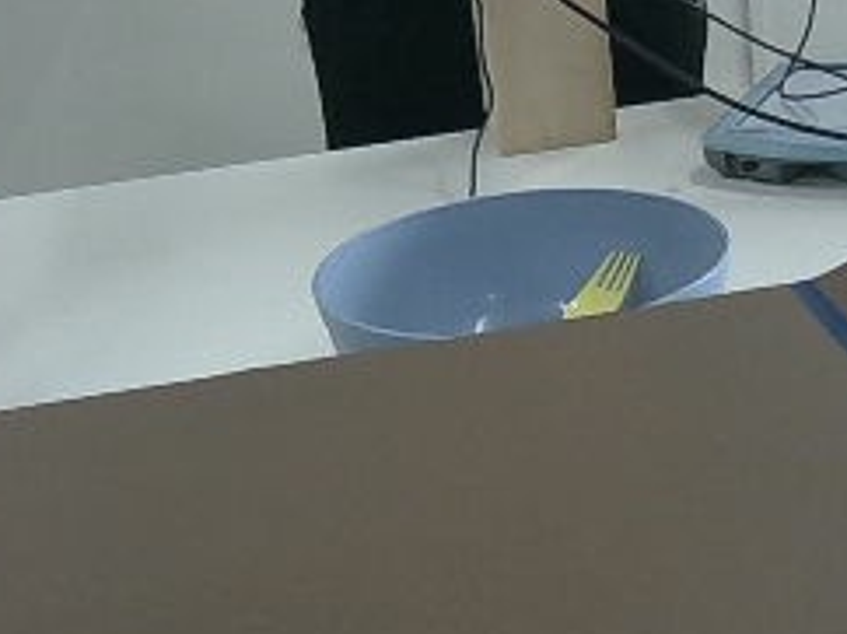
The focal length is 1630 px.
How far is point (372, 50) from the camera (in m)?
1.56
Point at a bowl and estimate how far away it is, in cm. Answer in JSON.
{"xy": [470, 267], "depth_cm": 82.6}
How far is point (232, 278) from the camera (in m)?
1.06
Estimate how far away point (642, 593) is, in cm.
47.3
